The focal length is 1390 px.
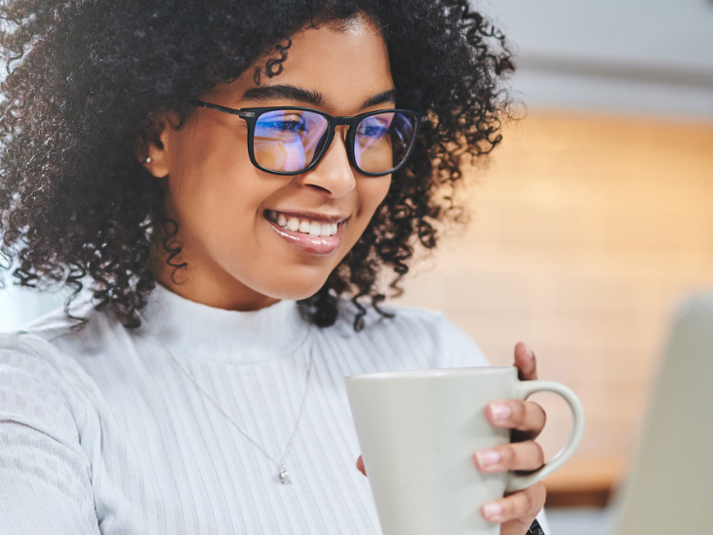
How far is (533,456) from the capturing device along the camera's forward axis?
782 mm

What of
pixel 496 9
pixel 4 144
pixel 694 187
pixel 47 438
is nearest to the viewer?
pixel 47 438

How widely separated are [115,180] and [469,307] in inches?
62.4

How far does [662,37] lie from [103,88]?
5.65 feet

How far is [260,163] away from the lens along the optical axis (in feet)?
3.63

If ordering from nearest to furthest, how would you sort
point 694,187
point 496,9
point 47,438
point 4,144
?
point 47,438, point 4,144, point 496,9, point 694,187

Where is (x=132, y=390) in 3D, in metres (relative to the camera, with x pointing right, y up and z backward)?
(-0.19, -0.10, -1.16)

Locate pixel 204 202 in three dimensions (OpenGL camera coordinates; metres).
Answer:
(-0.13, 0.05, -1.17)

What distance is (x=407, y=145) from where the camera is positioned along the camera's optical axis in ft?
3.97

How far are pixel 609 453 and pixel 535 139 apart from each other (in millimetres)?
671

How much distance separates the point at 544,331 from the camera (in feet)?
9.47

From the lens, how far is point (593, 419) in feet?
9.58

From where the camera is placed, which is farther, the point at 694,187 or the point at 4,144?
the point at 694,187

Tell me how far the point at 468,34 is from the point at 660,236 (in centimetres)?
176

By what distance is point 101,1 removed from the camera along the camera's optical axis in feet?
3.95

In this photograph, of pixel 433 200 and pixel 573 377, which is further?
pixel 573 377

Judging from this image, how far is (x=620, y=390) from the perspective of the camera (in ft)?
9.75

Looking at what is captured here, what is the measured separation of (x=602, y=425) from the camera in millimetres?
2929

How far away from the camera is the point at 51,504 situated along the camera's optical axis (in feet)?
3.24

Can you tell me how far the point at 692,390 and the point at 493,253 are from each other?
227 cm

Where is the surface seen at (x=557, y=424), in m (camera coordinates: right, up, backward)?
(0.41, -0.32, -2.80)

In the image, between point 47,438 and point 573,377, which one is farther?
point 573,377

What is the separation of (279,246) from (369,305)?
0.31 m
